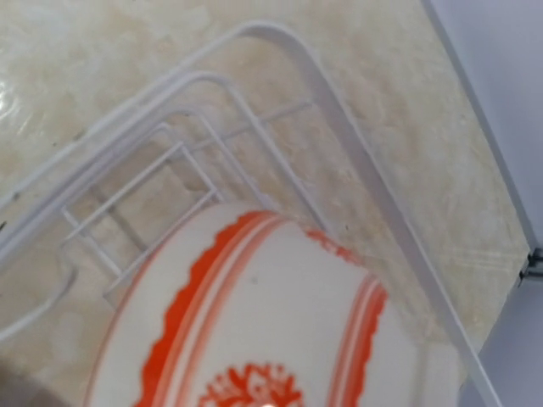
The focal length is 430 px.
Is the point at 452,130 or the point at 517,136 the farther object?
the point at 517,136

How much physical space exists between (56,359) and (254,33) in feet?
0.697

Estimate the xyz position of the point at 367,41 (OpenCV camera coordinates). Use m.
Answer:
(0.075, -0.121, 0.306)

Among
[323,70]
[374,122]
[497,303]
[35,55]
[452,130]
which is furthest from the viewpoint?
[497,303]

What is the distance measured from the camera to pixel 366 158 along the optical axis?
305 millimetres

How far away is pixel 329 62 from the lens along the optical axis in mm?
285

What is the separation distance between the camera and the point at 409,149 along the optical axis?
0.332 m

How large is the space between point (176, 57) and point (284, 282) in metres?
0.179

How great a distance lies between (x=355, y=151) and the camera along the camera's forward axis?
0.299 m

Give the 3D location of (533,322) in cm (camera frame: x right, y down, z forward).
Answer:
(31.8, 14.2, 45.9)

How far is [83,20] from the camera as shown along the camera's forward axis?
19.8 cm

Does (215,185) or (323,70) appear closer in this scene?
(215,185)

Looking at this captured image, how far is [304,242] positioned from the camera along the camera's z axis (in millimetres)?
94

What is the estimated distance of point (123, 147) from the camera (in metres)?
0.212

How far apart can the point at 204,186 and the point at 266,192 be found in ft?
0.134

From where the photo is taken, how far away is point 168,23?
22.3cm

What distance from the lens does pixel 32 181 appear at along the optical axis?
0.188 meters

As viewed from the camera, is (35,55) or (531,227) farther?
(531,227)

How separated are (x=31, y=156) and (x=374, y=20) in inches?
10.11

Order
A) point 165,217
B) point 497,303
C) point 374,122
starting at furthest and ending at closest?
point 497,303
point 374,122
point 165,217

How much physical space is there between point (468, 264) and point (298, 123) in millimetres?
230

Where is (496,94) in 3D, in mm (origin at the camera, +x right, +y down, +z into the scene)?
(234, -112, 404)

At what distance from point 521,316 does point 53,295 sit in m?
0.500
